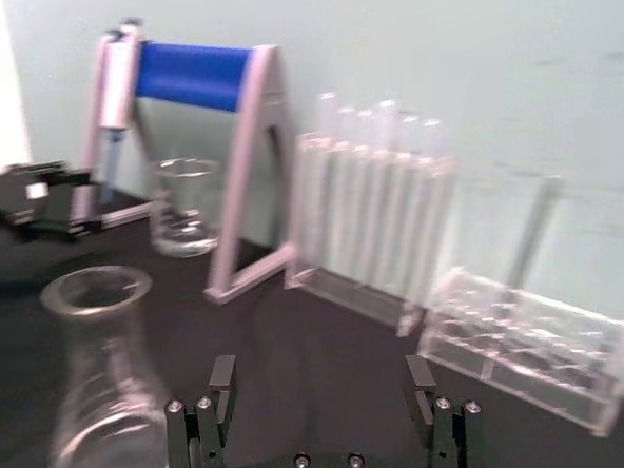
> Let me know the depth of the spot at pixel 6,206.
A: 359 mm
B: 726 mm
A
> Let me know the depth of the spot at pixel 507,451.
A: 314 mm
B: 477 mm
A
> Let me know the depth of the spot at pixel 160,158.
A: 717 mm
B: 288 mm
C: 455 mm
A
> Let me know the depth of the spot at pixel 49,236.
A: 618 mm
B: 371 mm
B
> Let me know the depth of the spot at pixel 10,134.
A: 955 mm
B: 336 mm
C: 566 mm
A
